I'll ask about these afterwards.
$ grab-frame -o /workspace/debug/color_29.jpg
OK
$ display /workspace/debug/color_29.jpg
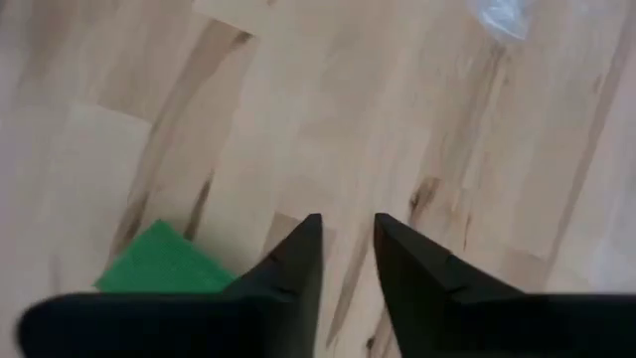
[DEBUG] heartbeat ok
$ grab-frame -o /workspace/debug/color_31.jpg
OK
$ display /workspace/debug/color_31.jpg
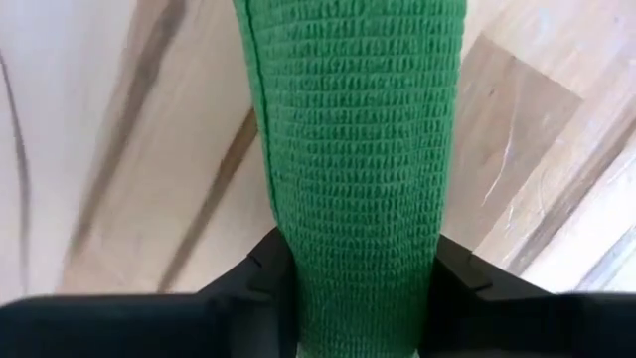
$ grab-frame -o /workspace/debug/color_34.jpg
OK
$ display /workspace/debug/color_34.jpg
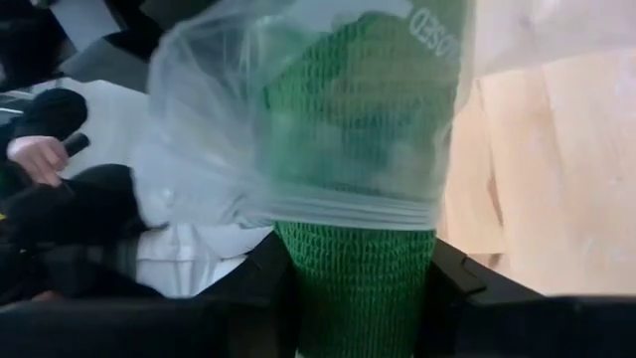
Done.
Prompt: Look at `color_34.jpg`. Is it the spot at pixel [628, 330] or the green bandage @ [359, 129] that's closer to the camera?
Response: The spot at pixel [628, 330]

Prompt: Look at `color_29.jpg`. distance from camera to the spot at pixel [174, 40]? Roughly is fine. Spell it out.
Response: Nineteen centimetres

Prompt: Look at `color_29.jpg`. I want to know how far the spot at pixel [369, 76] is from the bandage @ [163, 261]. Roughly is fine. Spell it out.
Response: Seventeen centimetres

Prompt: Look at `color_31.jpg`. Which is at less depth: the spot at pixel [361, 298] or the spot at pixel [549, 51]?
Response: The spot at pixel [361, 298]

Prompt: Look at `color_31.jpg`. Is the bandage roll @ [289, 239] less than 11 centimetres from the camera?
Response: Yep

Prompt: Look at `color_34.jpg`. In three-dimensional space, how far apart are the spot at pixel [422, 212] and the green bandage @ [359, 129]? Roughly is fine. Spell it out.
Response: Two centimetres

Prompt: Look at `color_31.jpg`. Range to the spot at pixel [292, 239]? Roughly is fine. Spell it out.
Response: Seven centimetres

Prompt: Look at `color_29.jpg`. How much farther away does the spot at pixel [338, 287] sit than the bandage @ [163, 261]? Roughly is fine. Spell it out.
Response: Five centimetres

